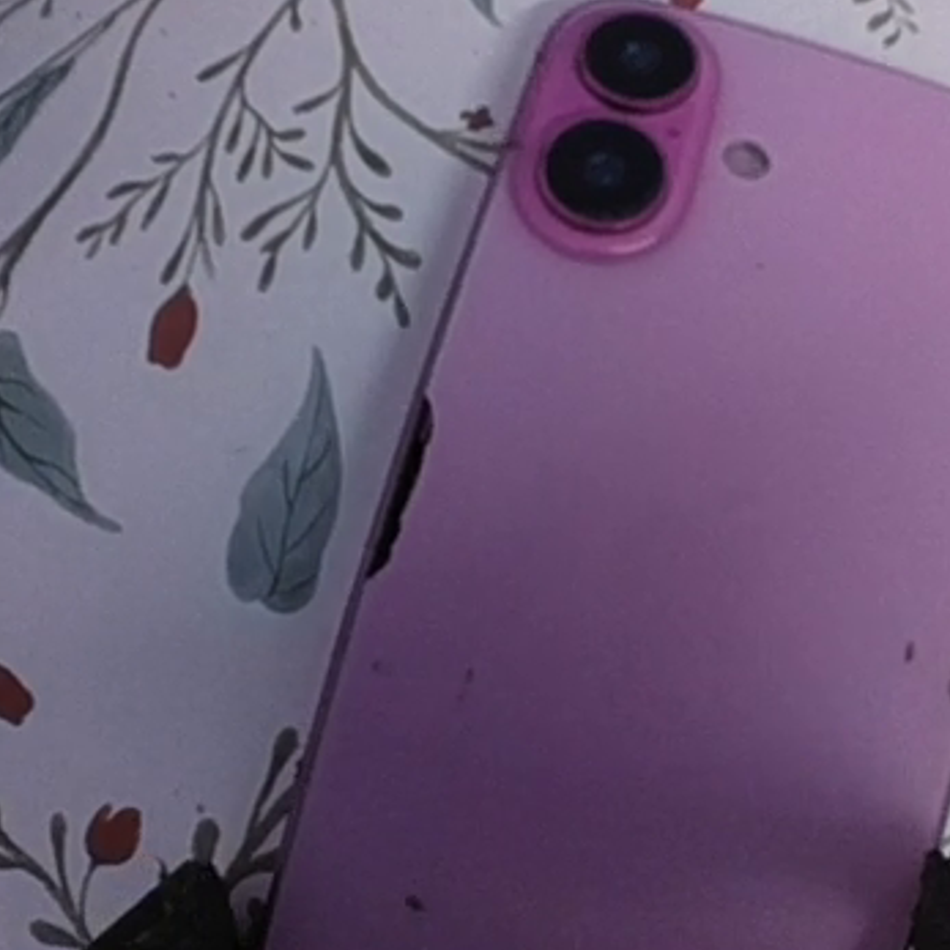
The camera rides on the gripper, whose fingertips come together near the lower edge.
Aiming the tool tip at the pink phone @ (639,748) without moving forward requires 7 millimetres right and 16 millimetres up.
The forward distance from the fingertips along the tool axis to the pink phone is 11 millimetres.
